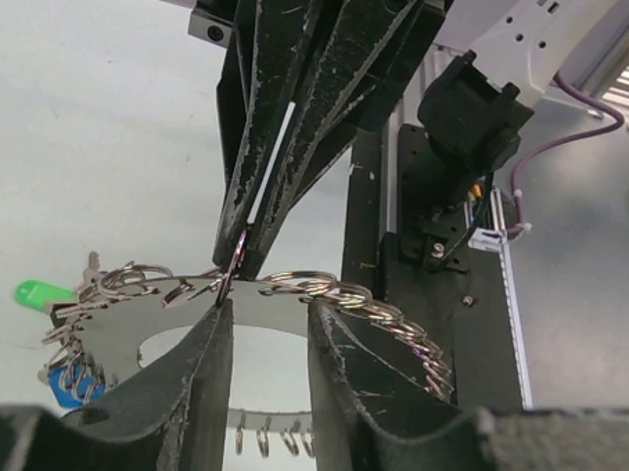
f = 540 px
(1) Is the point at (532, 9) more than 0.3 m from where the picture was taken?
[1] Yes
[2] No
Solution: 1
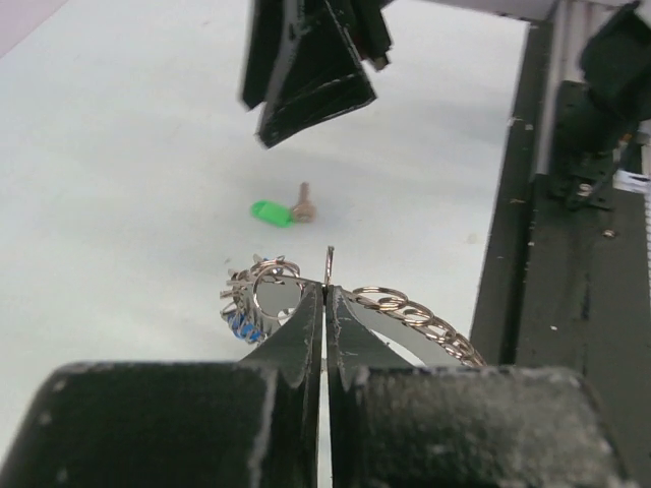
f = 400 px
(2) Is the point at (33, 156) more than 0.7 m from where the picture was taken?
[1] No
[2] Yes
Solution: 1
